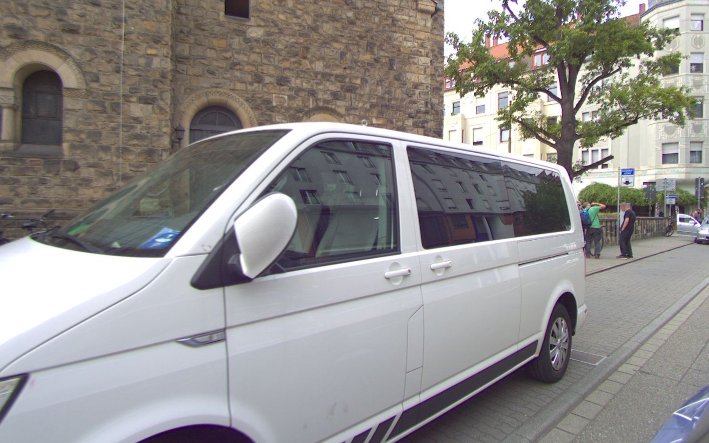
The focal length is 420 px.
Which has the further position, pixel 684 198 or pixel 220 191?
pixel 684 198

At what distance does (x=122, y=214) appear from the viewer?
5.70 feet

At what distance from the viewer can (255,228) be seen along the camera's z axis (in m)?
3.31

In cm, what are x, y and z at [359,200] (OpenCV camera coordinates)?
(3, -12, 244)

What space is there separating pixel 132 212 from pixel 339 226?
47.0 inches

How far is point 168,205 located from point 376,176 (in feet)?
3.66

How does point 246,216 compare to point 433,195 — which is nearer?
point 433,195

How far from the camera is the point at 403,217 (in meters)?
2.24

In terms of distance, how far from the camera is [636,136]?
1476 inches

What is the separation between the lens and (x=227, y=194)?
5.12ft

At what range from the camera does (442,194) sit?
2348 millimetres

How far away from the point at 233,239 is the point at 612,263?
1136 centimetres

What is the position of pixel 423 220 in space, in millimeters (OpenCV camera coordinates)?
(388, -7, 2361)

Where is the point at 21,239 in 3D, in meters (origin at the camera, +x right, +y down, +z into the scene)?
(-1.42, 0.07, 1.77)

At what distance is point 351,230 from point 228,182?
3.63ft

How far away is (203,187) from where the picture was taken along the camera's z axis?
1598mm

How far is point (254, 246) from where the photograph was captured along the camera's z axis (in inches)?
131

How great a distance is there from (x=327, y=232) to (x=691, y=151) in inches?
1672

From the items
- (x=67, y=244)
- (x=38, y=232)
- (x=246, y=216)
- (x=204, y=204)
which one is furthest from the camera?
(x=246, y=216)

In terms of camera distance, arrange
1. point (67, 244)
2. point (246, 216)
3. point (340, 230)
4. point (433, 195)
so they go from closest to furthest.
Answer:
point (67, 244), point (433, 195), point (340, 230), point (246, 216)

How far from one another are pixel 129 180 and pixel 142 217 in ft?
4.44

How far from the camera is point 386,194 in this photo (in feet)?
7.58

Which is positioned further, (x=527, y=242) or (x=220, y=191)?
(x=527, y=242)
